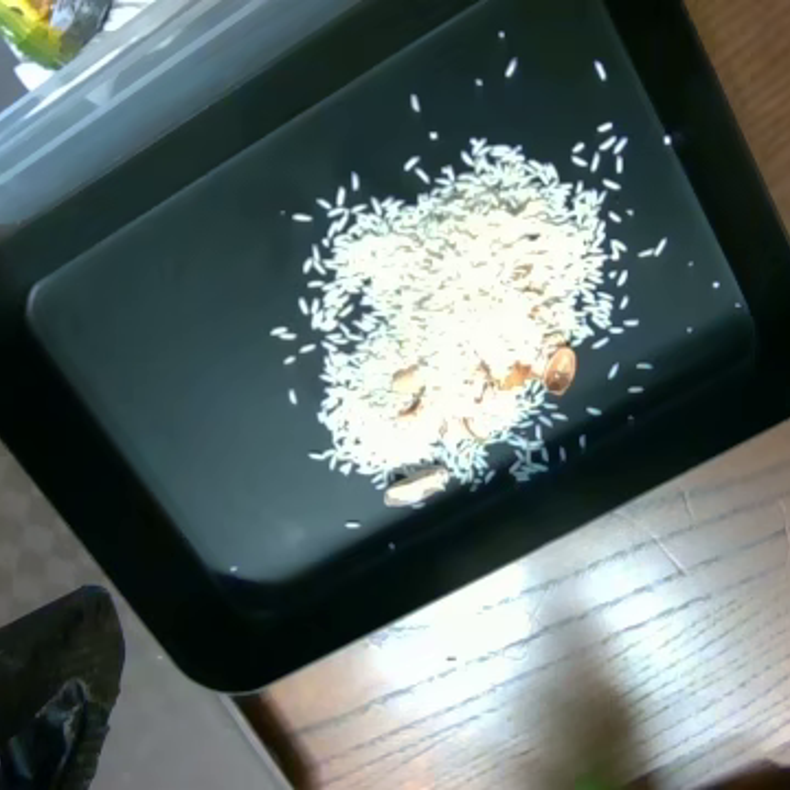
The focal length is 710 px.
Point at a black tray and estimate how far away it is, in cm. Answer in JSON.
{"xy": [110, 354], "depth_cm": 28.1}
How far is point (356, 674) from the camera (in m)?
0.322
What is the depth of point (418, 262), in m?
0.270
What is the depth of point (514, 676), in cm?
32.2
